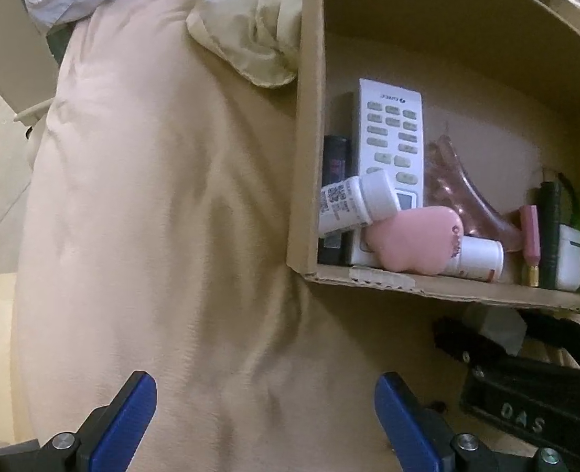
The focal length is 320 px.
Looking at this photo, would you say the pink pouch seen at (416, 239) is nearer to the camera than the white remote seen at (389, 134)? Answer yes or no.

yes

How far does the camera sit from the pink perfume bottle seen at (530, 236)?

roughly 19.2 centimeters

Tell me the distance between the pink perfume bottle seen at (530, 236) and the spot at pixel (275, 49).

roughly 23.5 centimeters

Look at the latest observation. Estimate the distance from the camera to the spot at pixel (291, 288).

roughly 18.4 centimeters

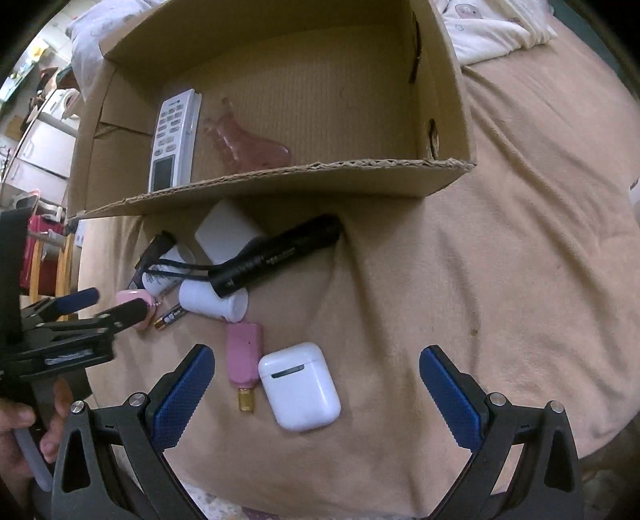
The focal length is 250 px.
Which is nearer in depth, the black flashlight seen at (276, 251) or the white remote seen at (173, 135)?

the black flashlight

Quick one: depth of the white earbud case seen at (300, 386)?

roughly 13.6 centimeters

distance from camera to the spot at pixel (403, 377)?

roughly 13.6 centimeters

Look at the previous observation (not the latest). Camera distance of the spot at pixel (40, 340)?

roughly 15.8 centimeters

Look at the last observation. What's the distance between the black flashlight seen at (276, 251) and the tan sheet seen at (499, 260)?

roughly 14.6 centimeters

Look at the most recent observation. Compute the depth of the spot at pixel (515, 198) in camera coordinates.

roughly 13.1 centimeters

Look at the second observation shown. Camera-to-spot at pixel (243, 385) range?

roughly 15.3 centimeters

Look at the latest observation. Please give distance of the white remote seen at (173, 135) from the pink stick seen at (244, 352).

roughly 20.3 centimeters

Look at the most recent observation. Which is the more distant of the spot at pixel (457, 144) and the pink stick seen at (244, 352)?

the pink stick seen at (244, 352)

